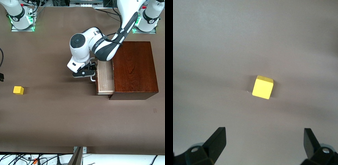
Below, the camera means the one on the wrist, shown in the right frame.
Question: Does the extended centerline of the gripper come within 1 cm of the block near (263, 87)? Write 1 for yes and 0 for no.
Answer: 0

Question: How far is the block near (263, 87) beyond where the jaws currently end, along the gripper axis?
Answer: approximately 212 mm

